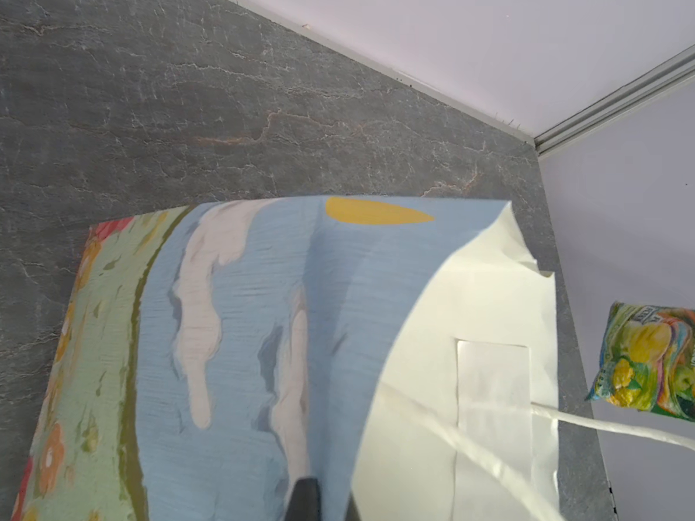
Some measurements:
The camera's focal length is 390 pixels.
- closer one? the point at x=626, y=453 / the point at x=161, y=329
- the point at x=161, y=329
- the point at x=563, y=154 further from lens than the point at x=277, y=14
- yes
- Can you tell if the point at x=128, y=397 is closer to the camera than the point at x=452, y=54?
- yes
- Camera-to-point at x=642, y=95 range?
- 75.5 cm
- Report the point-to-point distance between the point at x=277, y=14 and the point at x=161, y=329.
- 50.4 cm
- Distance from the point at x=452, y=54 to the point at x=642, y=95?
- 36.6 cm
